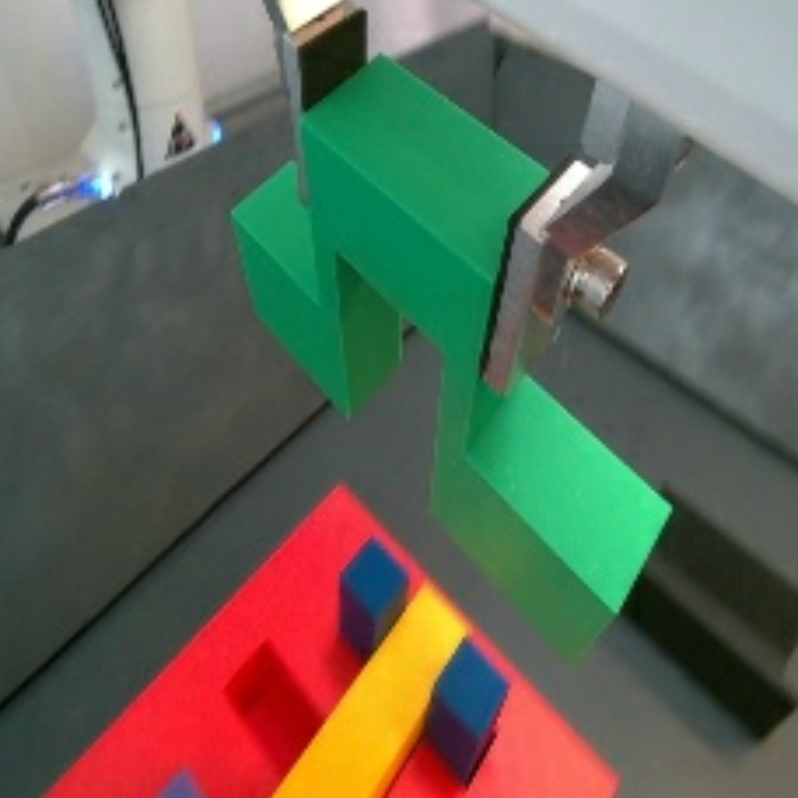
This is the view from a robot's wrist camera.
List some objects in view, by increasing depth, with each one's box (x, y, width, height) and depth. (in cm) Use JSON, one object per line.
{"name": "blue block", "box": [427, 637, 81, 147], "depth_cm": 28.2}
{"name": "blue block", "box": [340, 539, 70, 119], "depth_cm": 31.3}

